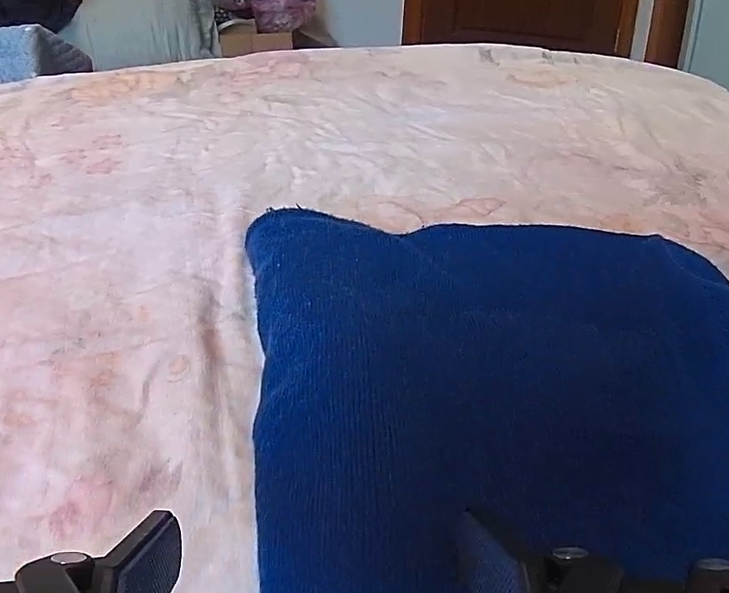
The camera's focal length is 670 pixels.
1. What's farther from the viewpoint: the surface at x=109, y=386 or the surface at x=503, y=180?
the surface at x=503, y=180
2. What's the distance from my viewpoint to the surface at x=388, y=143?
44.6cm
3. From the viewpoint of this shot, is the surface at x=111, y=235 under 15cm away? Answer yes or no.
no
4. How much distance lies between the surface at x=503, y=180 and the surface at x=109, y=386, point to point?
26.9cm
